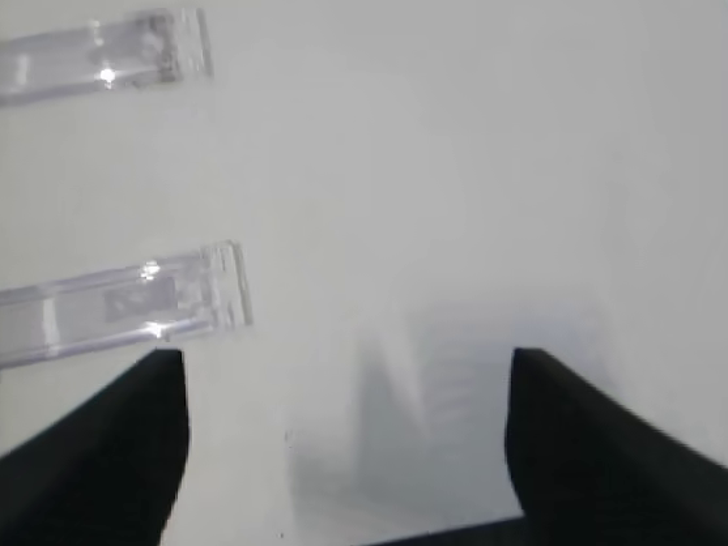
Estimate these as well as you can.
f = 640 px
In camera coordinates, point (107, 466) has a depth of 0.085 meters.
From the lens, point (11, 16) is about 0.317 meters away.
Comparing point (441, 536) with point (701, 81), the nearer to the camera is point (441, 536).
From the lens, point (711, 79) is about 0.318 meters away.
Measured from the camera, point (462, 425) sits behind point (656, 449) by 0.195 meters.
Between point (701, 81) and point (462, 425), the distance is 0.205 meters.
